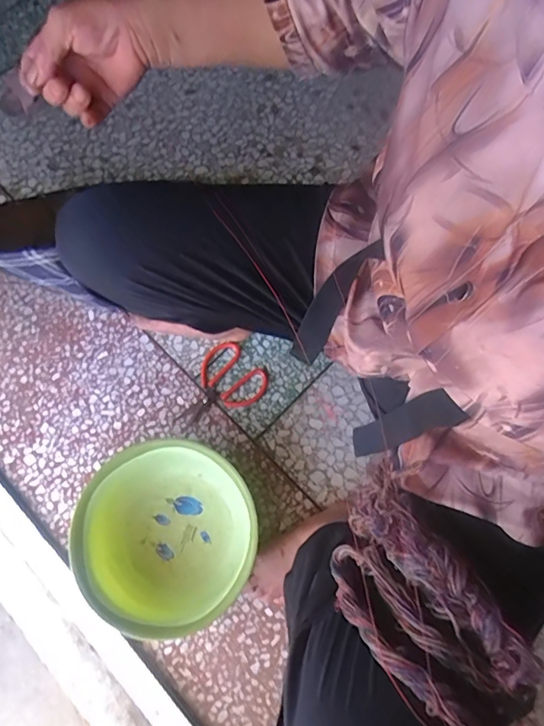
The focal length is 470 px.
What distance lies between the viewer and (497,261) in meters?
0.25

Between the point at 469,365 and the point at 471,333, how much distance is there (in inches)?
1.05

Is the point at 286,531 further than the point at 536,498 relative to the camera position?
Yes

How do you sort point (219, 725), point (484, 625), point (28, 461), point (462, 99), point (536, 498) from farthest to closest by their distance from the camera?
point (28, 461) → point (219, 725) → point (536, 498) → point (484, 625) → point (462, 99)

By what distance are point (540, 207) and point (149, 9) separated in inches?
14.65

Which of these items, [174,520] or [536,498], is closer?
[536,498]

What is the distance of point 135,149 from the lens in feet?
3.29

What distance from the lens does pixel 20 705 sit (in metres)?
0.72

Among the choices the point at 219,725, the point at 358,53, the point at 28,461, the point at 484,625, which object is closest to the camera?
the point at 484,625

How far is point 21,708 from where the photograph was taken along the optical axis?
28.42 inches

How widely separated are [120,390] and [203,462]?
204 mm

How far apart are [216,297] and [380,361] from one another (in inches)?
6.72

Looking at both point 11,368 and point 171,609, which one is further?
point 11,368

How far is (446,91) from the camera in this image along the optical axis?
9.78 inches

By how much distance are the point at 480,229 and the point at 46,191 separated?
0.96 metres

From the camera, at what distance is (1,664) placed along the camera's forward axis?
740 millimetres

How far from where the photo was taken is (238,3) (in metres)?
0.41

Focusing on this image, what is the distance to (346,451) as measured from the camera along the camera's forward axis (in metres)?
0.80

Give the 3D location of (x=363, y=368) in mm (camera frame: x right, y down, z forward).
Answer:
(88, 6, 456)

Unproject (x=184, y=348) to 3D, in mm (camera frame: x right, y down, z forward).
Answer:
(-161, -26, 870)

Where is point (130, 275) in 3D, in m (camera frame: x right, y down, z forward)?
(-0.131, -0.081, 0.436)

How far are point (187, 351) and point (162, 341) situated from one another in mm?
51

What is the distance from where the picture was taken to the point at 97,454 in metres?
0.82
